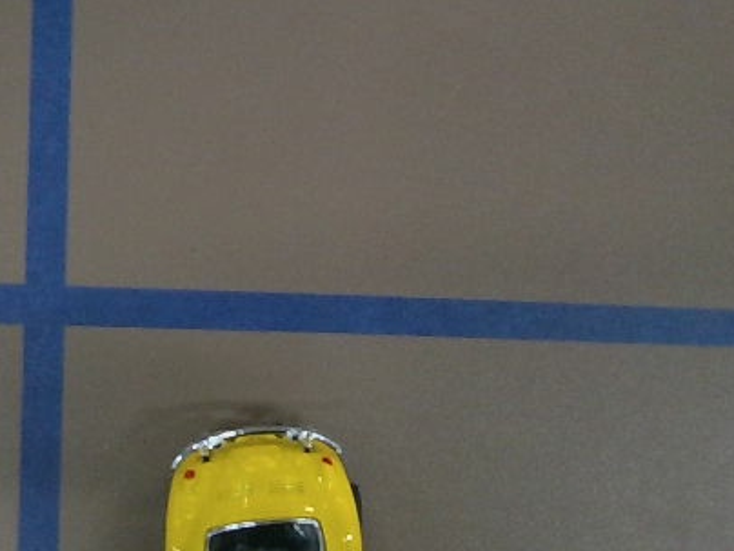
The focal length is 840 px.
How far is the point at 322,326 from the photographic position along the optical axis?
0.22 meters

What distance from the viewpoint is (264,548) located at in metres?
0.18

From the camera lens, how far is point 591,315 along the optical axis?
0.23 metres

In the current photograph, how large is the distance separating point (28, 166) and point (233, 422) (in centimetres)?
8.3

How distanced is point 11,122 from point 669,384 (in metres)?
0.18

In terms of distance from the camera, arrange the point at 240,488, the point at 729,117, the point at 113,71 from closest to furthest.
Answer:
the point at 240,488
the point at 113,71
the point at 729,117

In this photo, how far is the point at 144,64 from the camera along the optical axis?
211 millimetres

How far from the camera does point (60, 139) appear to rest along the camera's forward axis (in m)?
0.21

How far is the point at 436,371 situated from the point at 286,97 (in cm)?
8.1

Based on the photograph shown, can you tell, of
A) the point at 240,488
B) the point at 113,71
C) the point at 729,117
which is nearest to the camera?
the point at 240,488

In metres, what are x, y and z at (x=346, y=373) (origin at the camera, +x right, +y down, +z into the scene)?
(-0.005, 0.025, 0.216)

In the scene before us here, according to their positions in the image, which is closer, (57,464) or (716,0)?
(57,464)

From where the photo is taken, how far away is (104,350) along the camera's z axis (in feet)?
0.68

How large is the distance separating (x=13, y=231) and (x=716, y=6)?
19.3 cm

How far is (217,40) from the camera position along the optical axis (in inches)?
8.44

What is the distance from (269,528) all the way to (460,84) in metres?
0.12

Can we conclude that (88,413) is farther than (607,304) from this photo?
No

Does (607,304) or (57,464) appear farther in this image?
(607,304)

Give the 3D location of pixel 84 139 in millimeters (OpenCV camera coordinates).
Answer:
(-71, -35, 208)

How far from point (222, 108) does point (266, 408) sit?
0.08m

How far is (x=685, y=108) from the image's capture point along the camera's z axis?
23.3cm

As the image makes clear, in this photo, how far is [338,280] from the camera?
217 millimetres

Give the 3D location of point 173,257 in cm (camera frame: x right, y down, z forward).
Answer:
(-4.9, -0.5, 21.1)
